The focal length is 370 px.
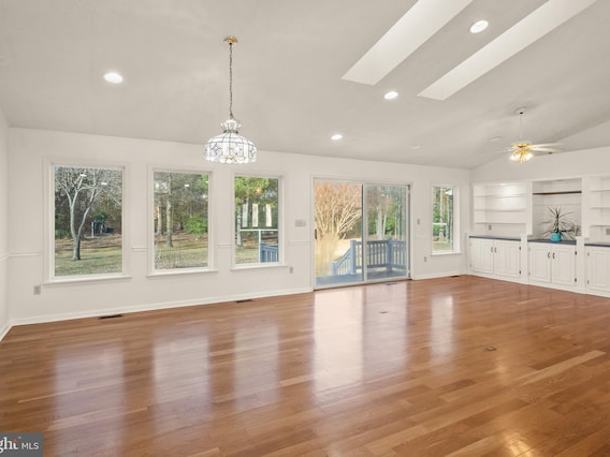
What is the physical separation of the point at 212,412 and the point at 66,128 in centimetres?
434

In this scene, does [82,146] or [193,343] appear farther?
[82,146]

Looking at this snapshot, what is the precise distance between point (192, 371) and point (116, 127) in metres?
3.55

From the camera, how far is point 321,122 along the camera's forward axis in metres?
5.50

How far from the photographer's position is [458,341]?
4.05 meters

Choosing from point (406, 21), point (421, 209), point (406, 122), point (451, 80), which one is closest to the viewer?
point (406, 21)

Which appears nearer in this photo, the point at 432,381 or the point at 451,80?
the point at 432,381

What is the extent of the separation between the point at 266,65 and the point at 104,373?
11.2 ft

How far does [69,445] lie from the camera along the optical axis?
2.25 metres

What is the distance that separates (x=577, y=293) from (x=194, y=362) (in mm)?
6675

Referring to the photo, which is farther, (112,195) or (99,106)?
(112,195)

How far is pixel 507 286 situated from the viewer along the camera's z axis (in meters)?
7.19

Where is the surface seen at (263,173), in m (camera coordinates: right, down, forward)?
(-0.72, -0.97, 6.43)

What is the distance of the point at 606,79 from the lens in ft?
16.2

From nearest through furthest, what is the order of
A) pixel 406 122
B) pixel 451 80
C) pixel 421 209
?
pixel 451 80 < pixel 406 122 < pixel 421 209

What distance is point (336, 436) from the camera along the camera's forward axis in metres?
2.31

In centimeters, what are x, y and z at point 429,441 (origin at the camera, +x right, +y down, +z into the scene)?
(76, 131, 224)

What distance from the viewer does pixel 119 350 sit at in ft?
12.8

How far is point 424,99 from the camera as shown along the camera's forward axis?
16.7 ft

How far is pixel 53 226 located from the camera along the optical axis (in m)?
5.14

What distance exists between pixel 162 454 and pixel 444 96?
5093 mm

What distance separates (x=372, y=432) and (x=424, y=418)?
16.5 inches

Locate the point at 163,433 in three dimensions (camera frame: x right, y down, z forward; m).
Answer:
(-0.90, 1.32, 2.37)
